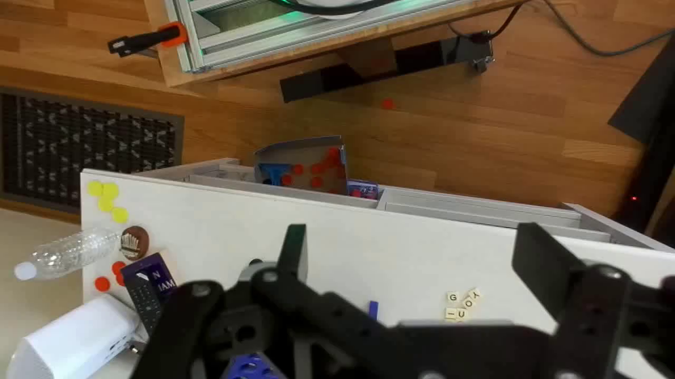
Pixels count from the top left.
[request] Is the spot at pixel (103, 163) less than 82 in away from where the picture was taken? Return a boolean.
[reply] true
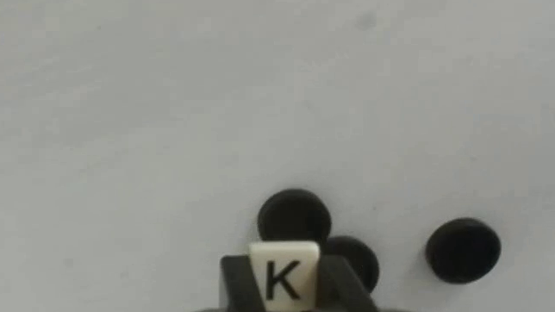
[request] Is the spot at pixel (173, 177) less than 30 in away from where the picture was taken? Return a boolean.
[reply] true
